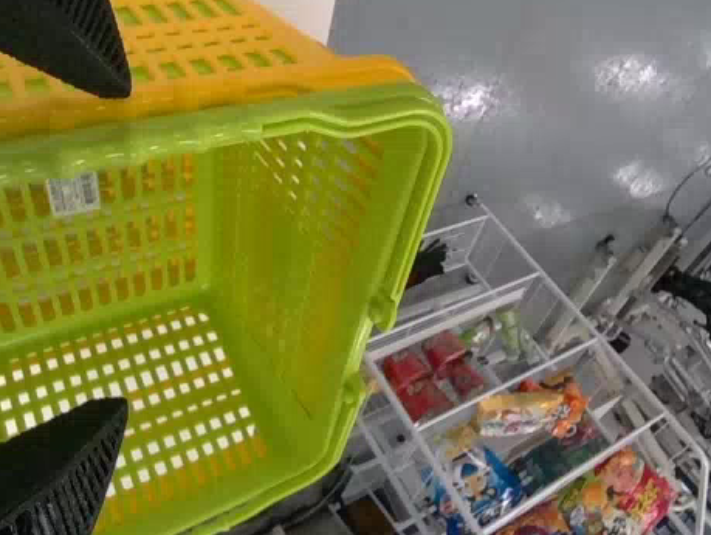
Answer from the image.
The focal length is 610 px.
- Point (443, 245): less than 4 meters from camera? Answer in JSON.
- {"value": true}
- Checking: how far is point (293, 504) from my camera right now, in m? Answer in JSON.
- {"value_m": 3.549}
